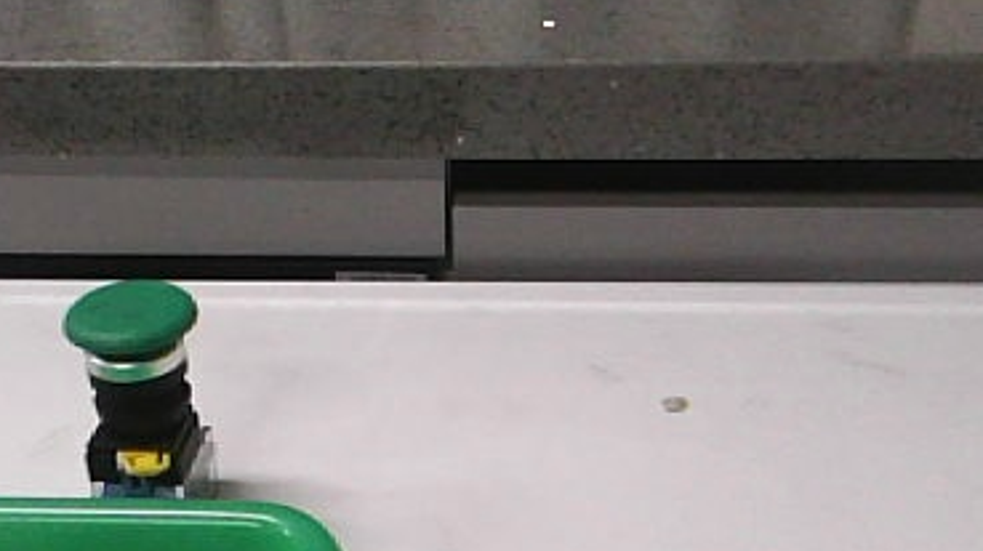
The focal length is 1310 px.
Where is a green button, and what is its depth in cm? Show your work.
Pixel: (131, 318)
Edges: (65, 319), (193, 319)
Span in the image = 193 - 65 = 128 px
True span ≈ 3.6 cm
Distance from the camera = focal length * true span / span in the image = 1310 * 3.6 / 128 = 36.8 cm
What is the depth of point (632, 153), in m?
0.507
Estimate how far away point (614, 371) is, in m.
0.487
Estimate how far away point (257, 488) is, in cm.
43.2
